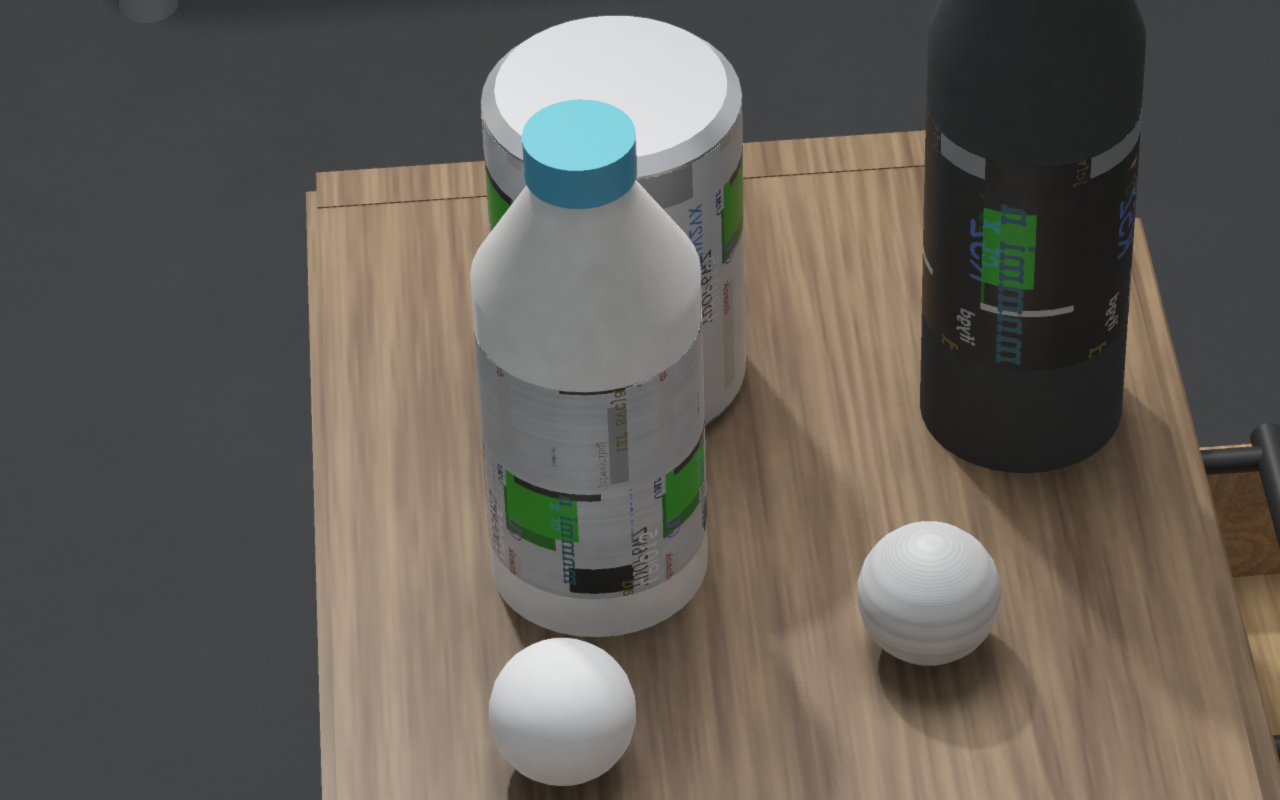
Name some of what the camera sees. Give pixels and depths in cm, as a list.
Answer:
- bottle [590, 386]: 113.3 cm

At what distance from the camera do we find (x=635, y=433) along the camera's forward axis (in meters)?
1.147

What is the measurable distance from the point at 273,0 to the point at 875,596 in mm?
947

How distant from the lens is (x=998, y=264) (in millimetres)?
1190

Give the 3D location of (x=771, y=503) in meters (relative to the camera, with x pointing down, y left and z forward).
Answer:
(0.030, -0.038, 1.235)

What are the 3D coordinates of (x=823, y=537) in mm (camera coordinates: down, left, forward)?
(40, -53, 1223)

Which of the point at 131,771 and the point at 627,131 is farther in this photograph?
the point at 131,771

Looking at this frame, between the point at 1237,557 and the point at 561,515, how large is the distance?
362 mm

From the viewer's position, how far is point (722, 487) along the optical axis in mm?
1240

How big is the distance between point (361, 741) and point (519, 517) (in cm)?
7.5

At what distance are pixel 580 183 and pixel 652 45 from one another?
12.1 cm

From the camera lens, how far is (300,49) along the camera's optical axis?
2.017 meters

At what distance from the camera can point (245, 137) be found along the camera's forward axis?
1968 mm

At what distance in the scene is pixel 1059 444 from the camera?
1.235 m

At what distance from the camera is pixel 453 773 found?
1.159 metres

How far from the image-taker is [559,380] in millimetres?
1132

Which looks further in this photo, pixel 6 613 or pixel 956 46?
pixel 6 613
